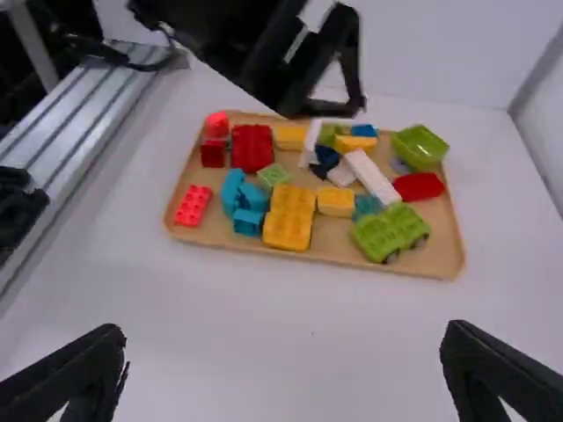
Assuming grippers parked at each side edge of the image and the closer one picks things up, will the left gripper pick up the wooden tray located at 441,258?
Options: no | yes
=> no
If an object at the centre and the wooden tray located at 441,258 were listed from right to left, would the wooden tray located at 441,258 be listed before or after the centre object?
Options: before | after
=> before
